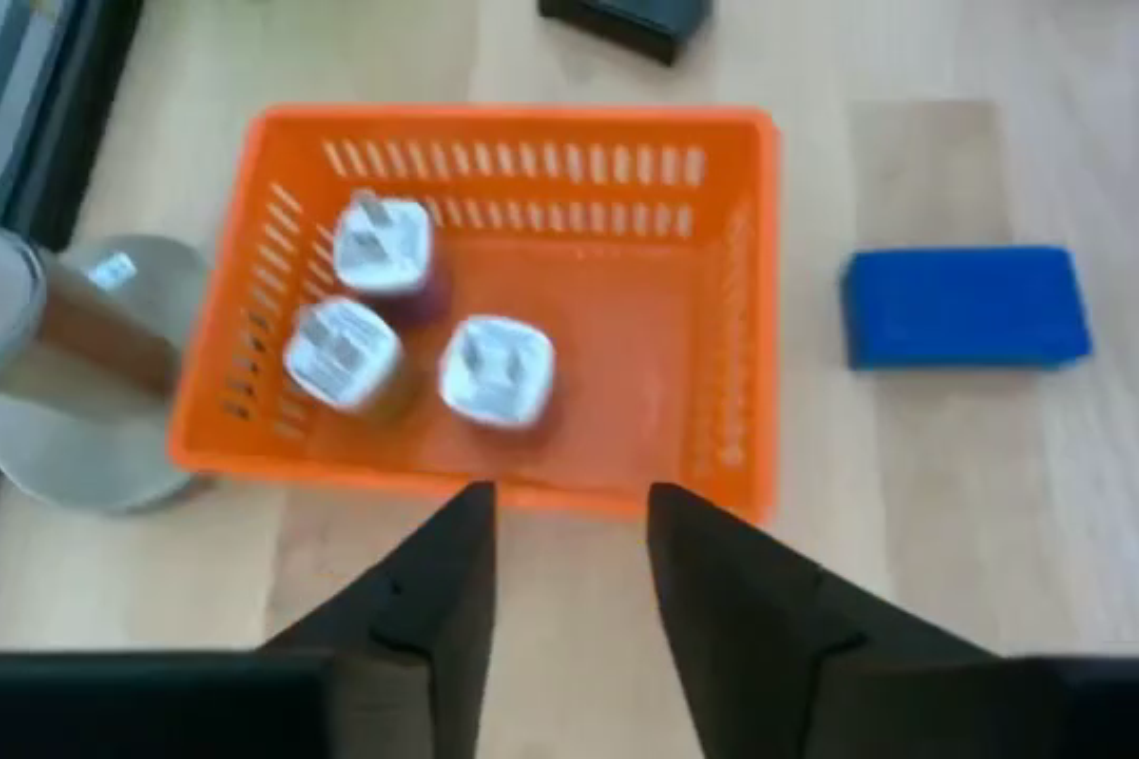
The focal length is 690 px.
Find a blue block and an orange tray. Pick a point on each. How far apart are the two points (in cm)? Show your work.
Blue block: at (967, 306), depth ≈ 19.6 cm
Orange tray: at (739, 317), depth ≈ 17.9 cm
Gap in the image plane ≈ 7.2 cm
Depth gap = 19.6 - 17.9 = 1.7 cm
Total distance = sqrt(gap in the image plane^2 + depth gap^2) = sqrt(7.2^2 + 1.7^2) = 7.4 cm
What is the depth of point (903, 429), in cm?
20.3
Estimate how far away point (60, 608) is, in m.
0.223
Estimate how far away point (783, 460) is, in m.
0.205
